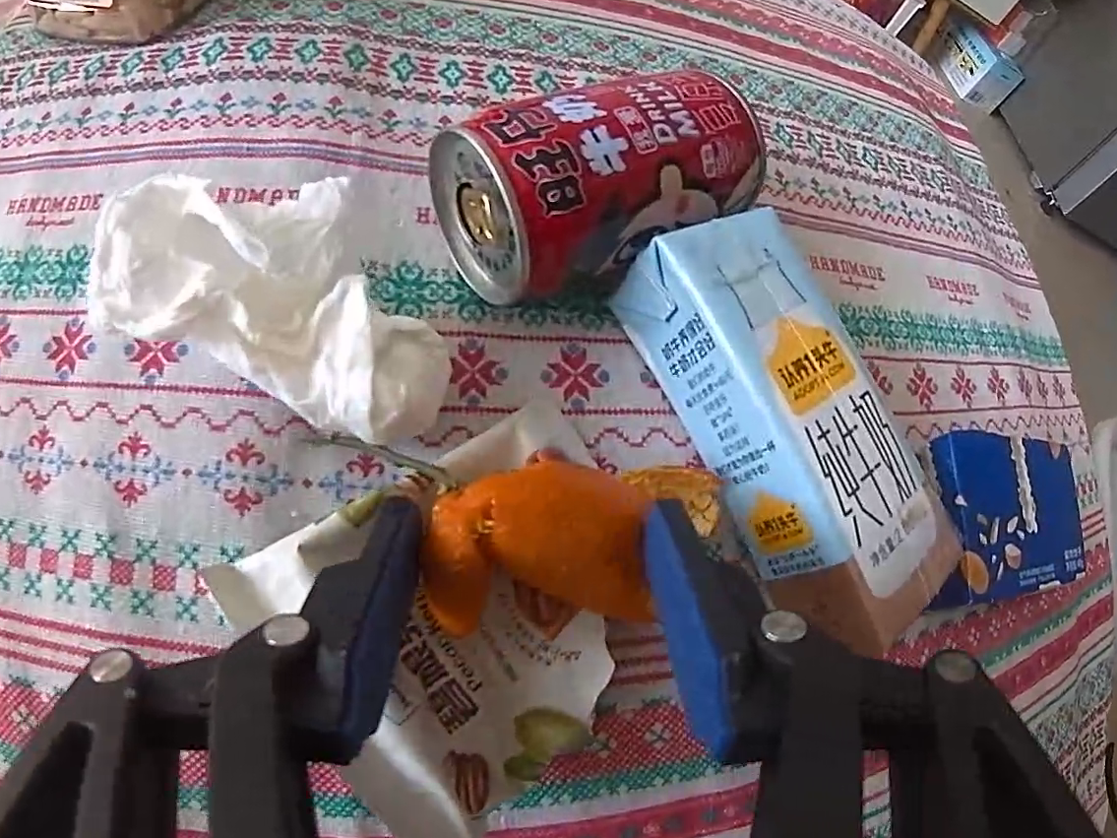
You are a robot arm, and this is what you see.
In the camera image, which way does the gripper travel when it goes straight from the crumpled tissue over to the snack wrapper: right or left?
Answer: Right.
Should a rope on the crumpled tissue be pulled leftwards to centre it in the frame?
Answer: No.
